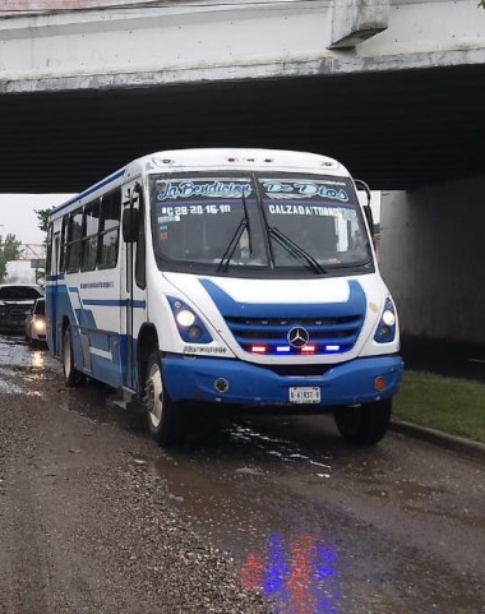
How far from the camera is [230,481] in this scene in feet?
25.1

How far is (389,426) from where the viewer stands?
10.6m

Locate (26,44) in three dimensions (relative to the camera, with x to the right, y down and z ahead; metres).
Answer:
(-4.10, -4.99, 17.32)

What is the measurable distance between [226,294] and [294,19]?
8.77 metres

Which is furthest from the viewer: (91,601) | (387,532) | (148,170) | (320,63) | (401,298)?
(401,298)

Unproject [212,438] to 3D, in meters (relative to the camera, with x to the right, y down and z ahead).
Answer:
(-0.32, 1.38, 9.67)

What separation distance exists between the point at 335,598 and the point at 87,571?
4.65 feet

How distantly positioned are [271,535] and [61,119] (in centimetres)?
1555

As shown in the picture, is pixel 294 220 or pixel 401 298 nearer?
pixel 294 220

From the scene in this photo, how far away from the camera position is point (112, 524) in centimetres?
623

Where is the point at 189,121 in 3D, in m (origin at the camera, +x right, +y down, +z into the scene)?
(-1.15, -4.03, 19.96)

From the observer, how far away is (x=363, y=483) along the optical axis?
7748 millimetres

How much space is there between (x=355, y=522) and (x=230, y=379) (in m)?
2.07

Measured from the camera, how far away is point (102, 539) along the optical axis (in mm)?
5870

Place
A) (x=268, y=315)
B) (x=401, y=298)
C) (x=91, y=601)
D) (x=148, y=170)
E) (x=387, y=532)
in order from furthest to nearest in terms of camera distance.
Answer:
1. (x=401, y=298)
2. (x=148, y=170)
3. (x=268, y=315)
4. (x=387, y=532)
5. (x=91, y=601)

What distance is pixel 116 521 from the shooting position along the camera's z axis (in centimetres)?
630

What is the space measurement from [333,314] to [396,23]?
839 centimetres

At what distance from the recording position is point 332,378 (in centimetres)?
826

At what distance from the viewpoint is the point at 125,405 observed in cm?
1119

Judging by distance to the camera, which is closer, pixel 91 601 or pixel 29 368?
pixel 91 601

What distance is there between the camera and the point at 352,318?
27.8 feet

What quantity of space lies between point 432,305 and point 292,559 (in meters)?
26.0

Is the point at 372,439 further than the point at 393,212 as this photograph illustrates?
No
